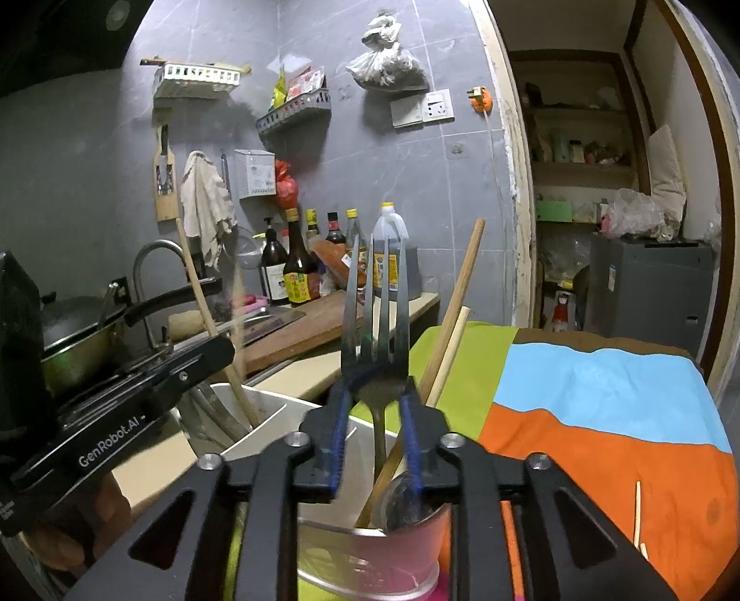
In camera coordinates, the point at (x=409, y=222) has a depth of 761mm.
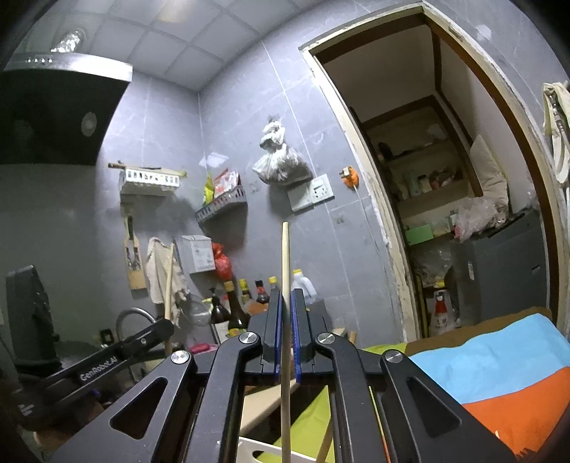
In camera coordinates, the point at (x=408, y=307) has a depth of 609mm.
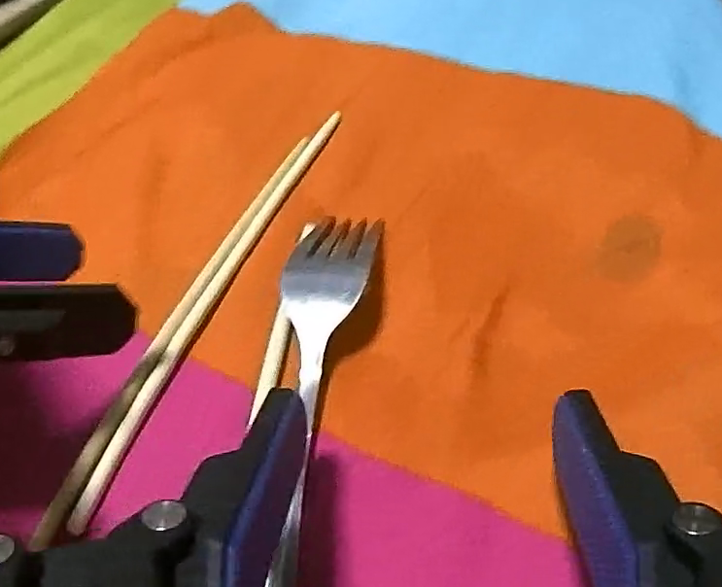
In camera coordinates, the point at (x=148, y=320) has a depth of 182mm.
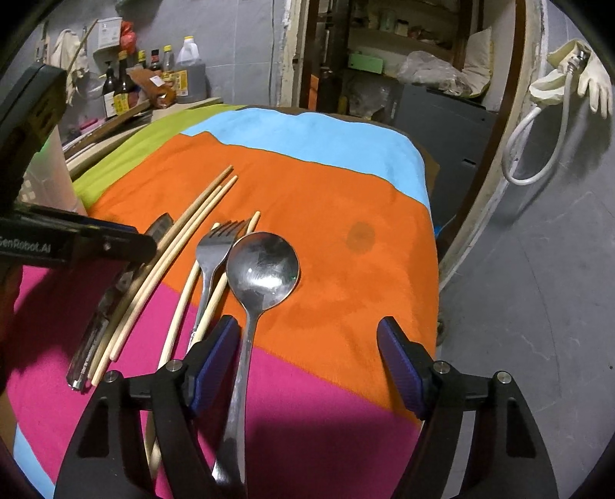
In camera coordinates, the point at (x=329, y=359) has a depth of 106mm.
